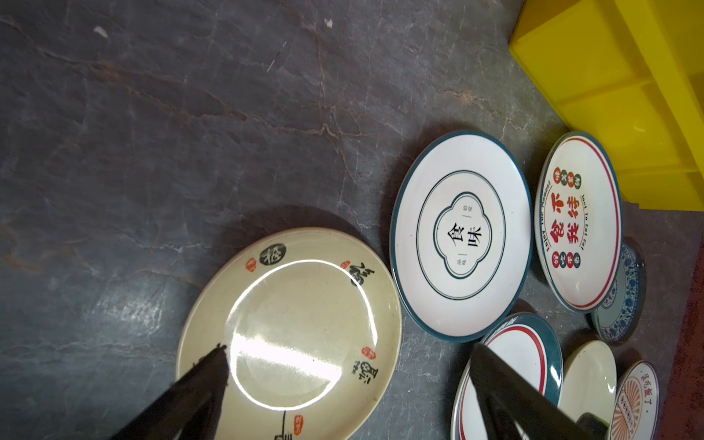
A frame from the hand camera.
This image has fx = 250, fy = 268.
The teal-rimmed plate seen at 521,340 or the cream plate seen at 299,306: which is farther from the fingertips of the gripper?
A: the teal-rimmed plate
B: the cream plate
A
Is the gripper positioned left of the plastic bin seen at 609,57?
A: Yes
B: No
A
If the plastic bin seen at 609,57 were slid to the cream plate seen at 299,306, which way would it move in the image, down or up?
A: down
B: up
A
